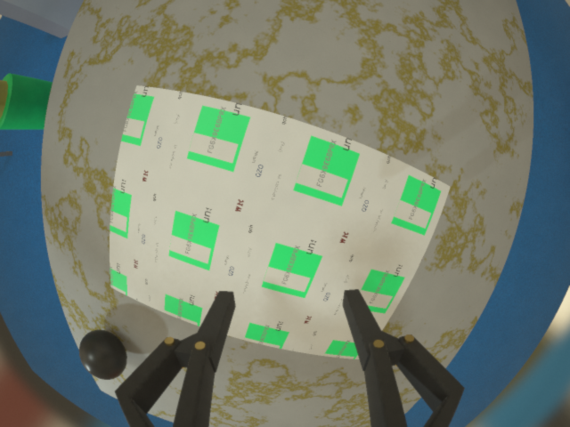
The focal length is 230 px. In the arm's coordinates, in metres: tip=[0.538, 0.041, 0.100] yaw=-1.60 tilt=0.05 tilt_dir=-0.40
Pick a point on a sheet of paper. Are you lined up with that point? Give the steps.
Sheet of paper: pixel (263, 220)
Spot straight below the gripper: (287, 258)
Offset right in the picture ≈ -0.018 m
Offset up in the picture ≈ 0.032 m
Picture right, in the arm's axes = (cos(yaw), sin(yaw)) = (cos(-1.60), sin(-1.60)) = (-0.029, -1.000)
Picture up, in the arm's axes = (-sin(yaw), cos(yaw)) = (1.000, -0.029)
Move = offset right × picture right + offset up × picture up = -0.018 × (-0.029, -1.000) + 0.032 × (1.000, -0.029) = (0.033, 0.017) m
New position = tip + move = (0.538, 0.041) + (0.033, 0.017) = (0.571, 0.058) m
Length of the move = √(0.033² + 0.017²) = 0.037 m
Lined up (within 0.02 m)? 0.037 ≥ 0.02, so no
